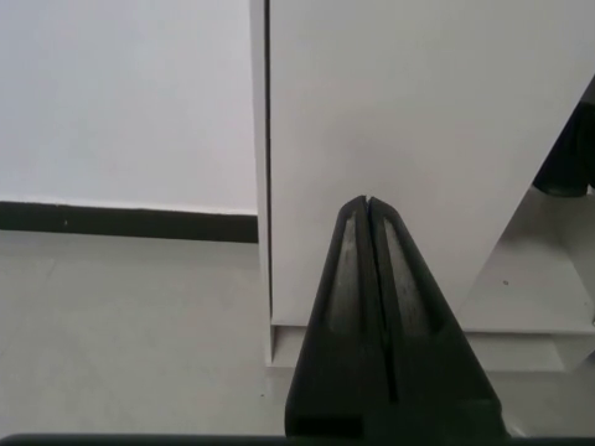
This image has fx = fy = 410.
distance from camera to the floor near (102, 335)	0.652 m
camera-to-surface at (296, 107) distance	0.292 m
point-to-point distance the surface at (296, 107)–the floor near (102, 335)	0.535 m
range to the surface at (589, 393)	0.601 m
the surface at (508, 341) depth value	0.640 m
